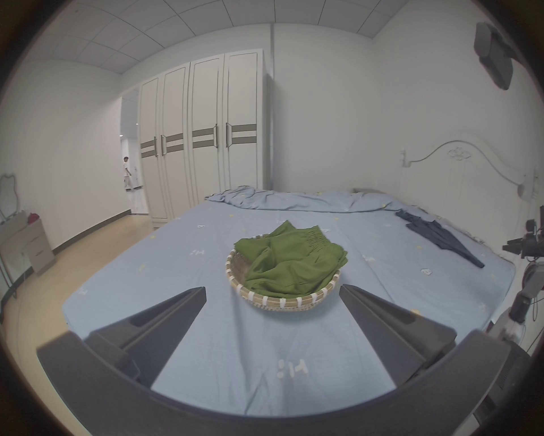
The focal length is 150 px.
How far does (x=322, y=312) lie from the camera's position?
27.7cm

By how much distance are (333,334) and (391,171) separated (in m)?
1.978

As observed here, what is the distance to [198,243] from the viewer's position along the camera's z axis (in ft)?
1.806

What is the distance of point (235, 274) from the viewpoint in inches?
12.29

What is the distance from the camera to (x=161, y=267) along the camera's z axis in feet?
1.293

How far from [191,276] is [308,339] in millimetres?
342

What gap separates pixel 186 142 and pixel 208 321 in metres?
1.669

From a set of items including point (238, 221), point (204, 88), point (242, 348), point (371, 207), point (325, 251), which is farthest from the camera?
point (204, 88)

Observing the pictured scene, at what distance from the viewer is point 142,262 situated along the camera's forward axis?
40.0cm

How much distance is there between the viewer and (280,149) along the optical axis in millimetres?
1777

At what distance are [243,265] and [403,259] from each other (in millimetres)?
570

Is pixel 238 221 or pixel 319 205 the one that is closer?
pixel 238 221

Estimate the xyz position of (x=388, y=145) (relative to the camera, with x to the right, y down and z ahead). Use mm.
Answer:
(1491, -924, 1443)

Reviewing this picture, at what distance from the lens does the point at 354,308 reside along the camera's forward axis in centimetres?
7.4

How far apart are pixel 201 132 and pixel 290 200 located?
3.821ft

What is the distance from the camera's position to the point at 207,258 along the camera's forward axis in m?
0.459

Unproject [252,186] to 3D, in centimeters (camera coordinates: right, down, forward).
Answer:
(-18.7, -31.9, 146.1)

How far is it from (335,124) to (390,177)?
3.153ft

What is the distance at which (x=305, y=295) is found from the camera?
28.4 centimetres

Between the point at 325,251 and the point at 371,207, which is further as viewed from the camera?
the point at 371,207

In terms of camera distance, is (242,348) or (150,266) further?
(150,266)

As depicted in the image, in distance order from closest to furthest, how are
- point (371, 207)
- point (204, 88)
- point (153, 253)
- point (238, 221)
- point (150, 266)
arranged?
point (150, 266) → point (153, 253) → point (238, 221) → point (371, 207) → point (204, 88)

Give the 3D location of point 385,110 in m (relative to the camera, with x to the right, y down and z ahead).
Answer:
(1.506, -1.413, 1.350)
